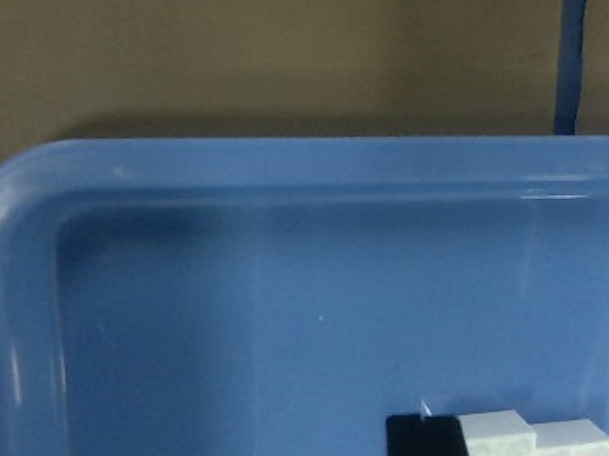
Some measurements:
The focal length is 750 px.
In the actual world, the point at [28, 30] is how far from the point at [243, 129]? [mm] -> Looks like 79 millimeters.
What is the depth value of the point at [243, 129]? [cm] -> I'd estimate 27.6 centimeters.
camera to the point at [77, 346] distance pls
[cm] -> The camera is 27.9 centimeters from the point at [77, 346].
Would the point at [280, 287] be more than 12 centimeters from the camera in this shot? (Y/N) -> Y
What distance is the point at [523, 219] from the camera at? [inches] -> Somewhere near 11.7 inches.
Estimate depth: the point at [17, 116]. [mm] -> Maybe 265 millimeters.
